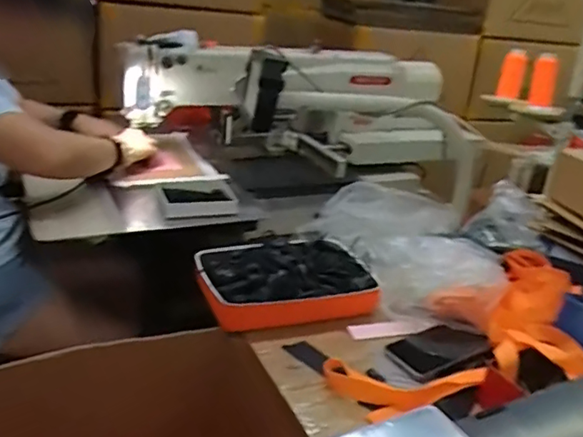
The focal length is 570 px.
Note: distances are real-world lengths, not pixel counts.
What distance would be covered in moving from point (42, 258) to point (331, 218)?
56.6cm

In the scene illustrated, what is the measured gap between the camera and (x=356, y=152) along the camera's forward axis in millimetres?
1375

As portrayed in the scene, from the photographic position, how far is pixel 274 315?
80.6 centimetres

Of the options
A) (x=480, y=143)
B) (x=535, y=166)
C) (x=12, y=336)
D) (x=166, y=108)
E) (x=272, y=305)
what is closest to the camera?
(x=272, y=305)

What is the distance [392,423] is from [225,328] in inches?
12.04

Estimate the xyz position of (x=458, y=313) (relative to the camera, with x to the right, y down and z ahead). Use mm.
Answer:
(248, 142, 842)

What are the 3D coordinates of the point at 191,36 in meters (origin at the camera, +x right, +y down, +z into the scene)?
(-0.222, -0.403, 1.255)

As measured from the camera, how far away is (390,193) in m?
1.158

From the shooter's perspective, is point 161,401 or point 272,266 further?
point 272,266

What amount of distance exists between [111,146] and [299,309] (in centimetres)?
46.2

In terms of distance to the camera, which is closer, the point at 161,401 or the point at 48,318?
the point at 161,401

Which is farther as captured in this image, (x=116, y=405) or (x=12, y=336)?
(x=12, y=336)

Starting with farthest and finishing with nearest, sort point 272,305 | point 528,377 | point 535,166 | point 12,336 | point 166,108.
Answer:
1. point 535,166
2. point 166,108
3. point 12,336
4. point 272,305
5. point 528,377

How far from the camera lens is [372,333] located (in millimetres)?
837

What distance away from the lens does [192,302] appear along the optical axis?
1.345m

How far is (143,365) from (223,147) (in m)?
0.759

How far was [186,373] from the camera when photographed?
2.482 ft

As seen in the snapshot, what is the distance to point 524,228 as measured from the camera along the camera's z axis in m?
1.059

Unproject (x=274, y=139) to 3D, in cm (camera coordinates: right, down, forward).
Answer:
(-4.2, -19.8, 142.6)

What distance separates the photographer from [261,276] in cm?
84.0

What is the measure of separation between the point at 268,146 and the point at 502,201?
1.997 ft

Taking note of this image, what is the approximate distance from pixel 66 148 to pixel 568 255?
0.844m

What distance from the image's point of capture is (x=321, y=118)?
1.528m
